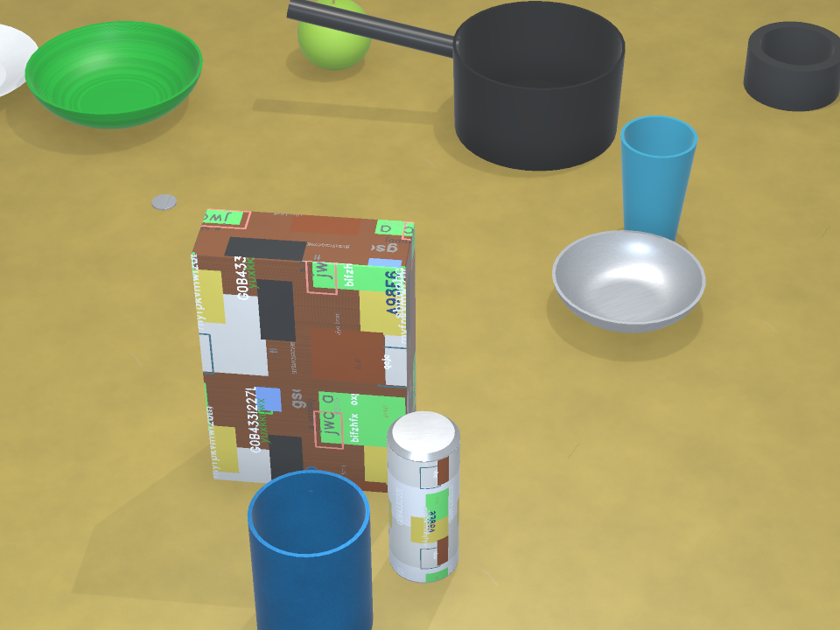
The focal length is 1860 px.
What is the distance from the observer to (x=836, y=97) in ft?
6.313

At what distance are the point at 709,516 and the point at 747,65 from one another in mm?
636

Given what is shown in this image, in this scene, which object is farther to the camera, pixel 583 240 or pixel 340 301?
pixel 583 240

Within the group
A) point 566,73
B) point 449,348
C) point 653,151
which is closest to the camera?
point 449,348

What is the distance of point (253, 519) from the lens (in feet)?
4.308

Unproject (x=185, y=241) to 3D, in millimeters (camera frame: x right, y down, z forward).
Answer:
(-219, -69, 1740)

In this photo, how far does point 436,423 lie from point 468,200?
1.586 feet

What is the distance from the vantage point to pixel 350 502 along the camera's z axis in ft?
4.389

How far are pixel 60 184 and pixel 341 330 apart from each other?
1.780 ft

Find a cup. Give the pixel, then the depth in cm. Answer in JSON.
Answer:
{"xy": [655, 172], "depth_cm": 166.1}

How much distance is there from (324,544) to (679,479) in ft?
0.992

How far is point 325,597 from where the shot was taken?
4.260 ft

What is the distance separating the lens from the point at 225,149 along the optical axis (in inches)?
73.17

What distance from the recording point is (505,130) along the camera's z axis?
180.5cm

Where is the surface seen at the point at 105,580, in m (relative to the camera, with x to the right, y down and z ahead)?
(-0.238, 0.201, 1.407)

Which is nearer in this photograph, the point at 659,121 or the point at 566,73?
the point at 659,121

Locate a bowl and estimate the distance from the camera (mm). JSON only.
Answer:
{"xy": [628, 280], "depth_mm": 1684}

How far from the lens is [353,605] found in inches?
51.98

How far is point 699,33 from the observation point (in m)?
2.030
